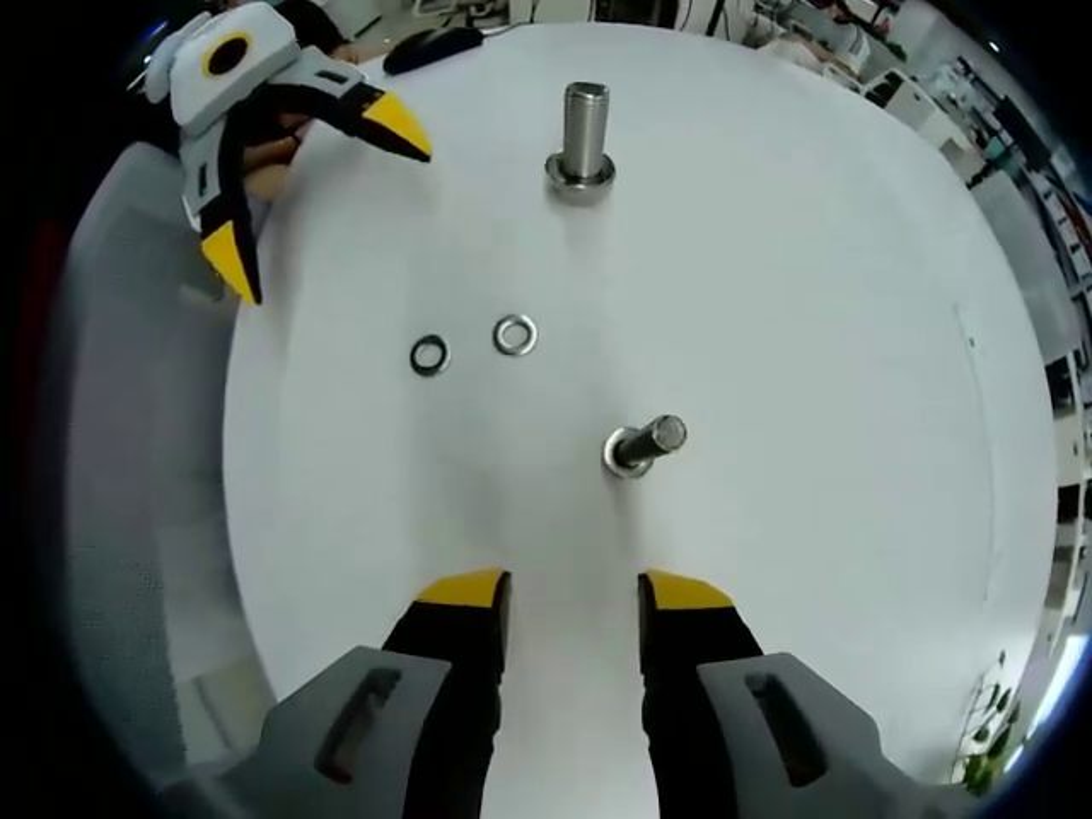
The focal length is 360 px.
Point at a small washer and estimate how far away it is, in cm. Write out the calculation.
Location: (514, 319)
Edges: (493, 335), (536, 335)
Span in pixels = 536 - 493 = 43 px
Real span ≈ 1.8 cm
Distance from the camera = focal length * real span / span in pixels = 360 * 1.8 / 43 = 15.1 cm
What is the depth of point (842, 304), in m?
0.16
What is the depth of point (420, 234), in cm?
16.2
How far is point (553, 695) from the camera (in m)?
0.12
